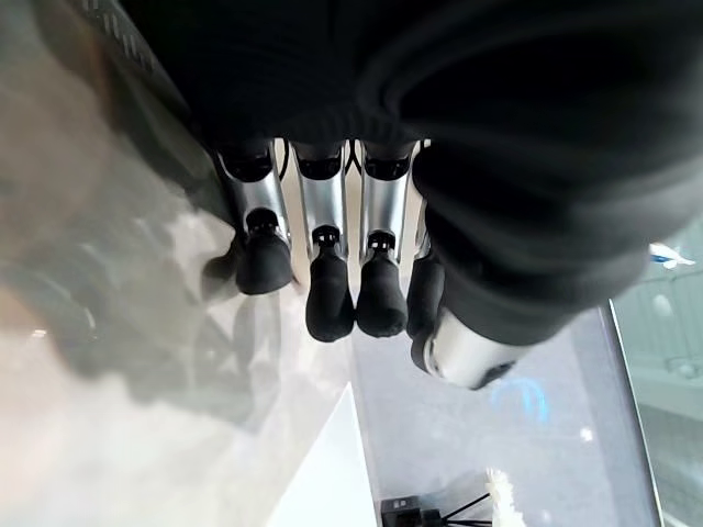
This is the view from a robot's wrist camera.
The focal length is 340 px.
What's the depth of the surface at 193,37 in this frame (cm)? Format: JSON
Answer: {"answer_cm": 6}
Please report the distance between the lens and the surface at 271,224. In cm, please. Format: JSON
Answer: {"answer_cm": 13}
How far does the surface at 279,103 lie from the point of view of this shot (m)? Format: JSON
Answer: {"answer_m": 0.07}
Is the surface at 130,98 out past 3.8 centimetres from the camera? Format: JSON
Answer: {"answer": true}
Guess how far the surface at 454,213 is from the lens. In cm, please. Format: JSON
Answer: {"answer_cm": 7}
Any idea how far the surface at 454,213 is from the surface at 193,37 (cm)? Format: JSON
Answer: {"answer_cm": 6}
